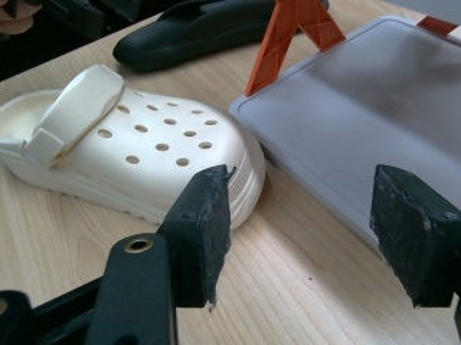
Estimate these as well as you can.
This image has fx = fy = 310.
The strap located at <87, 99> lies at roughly 0.207 m from the camera.
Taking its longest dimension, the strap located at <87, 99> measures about 0.090 m.
